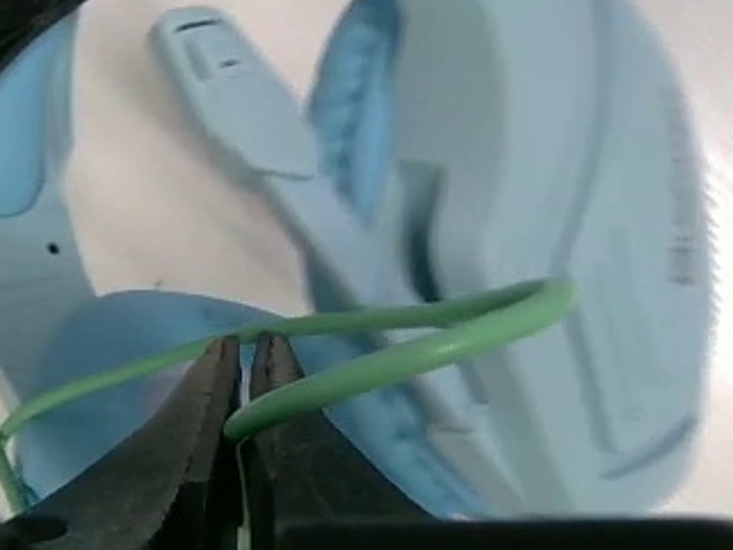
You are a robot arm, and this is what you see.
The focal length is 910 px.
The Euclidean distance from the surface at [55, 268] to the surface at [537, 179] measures 16 centimeters.
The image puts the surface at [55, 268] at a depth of 26 centimeters.
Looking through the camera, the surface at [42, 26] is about 23 centimeters away.
